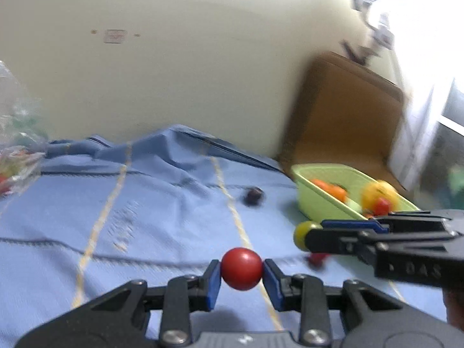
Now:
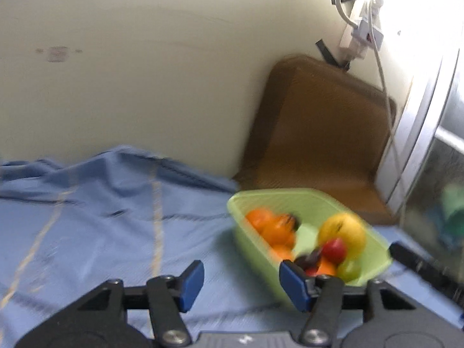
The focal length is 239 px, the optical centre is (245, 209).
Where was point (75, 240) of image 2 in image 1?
[151, 204]
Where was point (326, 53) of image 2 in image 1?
[350, 52]
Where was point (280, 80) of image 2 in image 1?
[316, 73]
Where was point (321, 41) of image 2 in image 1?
[346, 41]
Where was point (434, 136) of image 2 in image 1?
[439, 123]
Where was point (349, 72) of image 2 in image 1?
[368, 68]
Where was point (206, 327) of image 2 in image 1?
[296, 265]
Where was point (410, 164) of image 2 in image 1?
[420, 148]
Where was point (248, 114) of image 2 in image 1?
[287, 101]
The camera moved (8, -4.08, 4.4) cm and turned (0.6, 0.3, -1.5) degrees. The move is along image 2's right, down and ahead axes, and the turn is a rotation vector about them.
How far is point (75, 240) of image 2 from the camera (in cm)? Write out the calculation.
In image 1: (151, 204)
Lens distortion: too large to triangulate
Depth ~ 21.4 cm
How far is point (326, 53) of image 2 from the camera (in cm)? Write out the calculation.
In image 1: (350, 52)
Lens distortion: too large to triangulate
Depth ~ 34.8 cm
